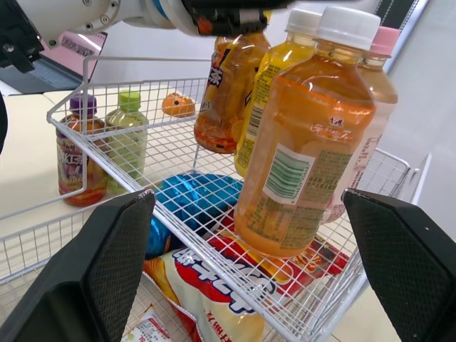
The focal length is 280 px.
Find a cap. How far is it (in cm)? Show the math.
Pixel: (345, 26)
Endpoints: (320, 19), (375, 34)
Apparent span = sqrt((375 - 320)^2 + (34 - 19)^2) = 57 px
True span: about 3.0 cm
Depth = focal length * true span / apparent span = 280 * 3.0 / 57 = 14.7 cm
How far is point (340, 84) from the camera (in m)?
0.155
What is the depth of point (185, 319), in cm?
26.1
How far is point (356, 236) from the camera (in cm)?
9.7
